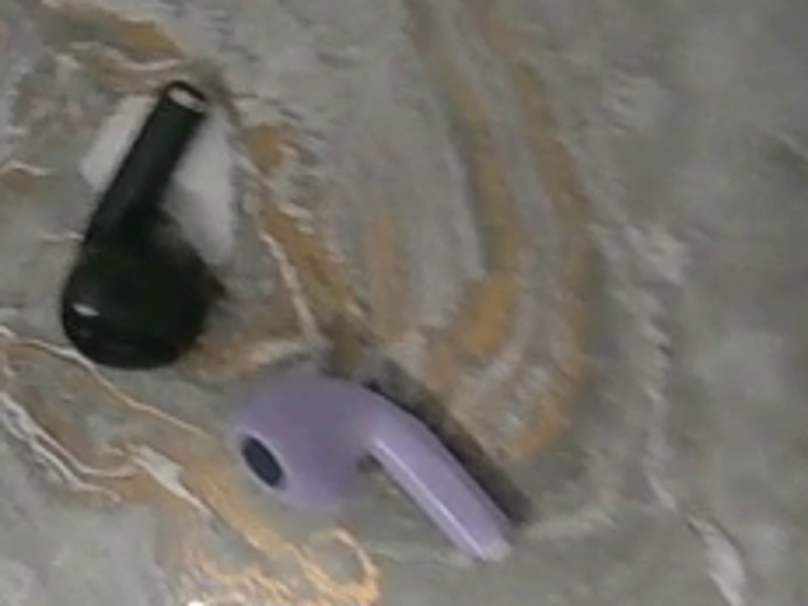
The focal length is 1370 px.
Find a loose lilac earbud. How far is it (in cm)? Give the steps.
Location: (348, 446)
Opposite edges: (240, 416), (485, 489)
Size in the image = √((485 − 240)² + (489 − 416)²) = 256 px
Actual size ≈ 2.8 cm
Distance from the camera = focal length × actual size ÷ size in the image = 1370 × 2.8 ÷ 256 = 15.0 cm
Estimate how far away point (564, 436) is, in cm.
14.7
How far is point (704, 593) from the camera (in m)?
0.14
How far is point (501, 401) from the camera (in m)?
0.15
